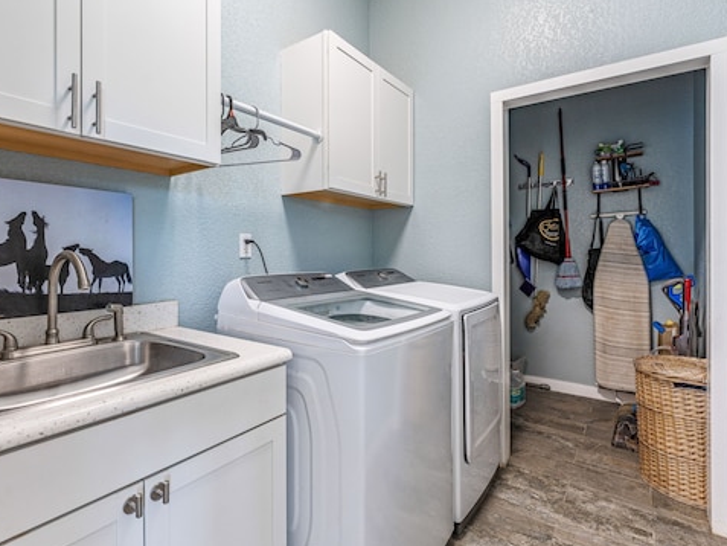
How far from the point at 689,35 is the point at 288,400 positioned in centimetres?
232

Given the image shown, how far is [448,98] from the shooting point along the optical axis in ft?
8.48

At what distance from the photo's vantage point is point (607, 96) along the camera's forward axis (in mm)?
3604

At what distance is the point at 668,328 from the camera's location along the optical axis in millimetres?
3094

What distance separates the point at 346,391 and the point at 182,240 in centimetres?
91

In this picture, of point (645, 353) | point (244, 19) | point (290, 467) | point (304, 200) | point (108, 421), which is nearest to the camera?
point (108, 421)

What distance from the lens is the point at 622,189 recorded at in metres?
3.53

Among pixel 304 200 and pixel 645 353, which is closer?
pixel 304 200

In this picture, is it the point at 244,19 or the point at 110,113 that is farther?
the point at 244,19

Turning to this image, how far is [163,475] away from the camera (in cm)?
93

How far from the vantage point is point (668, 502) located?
224cm

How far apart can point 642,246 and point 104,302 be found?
3651mm

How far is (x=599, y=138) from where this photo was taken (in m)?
3.64

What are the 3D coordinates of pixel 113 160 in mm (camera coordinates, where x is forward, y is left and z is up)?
(1308, 844, 377)

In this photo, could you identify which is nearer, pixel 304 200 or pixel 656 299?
pixel 304 200

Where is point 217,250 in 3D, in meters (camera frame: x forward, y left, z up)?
(1.77, 0.65, 0.10)

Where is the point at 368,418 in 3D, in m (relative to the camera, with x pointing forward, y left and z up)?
(1.27, 0.00, -0.43)

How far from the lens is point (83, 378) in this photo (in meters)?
1.22

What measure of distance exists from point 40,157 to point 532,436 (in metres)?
3.05

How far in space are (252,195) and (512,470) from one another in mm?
2050

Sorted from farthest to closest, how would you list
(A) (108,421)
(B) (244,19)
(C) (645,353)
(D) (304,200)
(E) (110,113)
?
(C) (645,353)
(D) (304,200)
(B) (244,19)
(E) (110,113)
(A) (108,421)

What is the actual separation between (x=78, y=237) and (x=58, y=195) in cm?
14

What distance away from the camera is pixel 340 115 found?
6.71ft
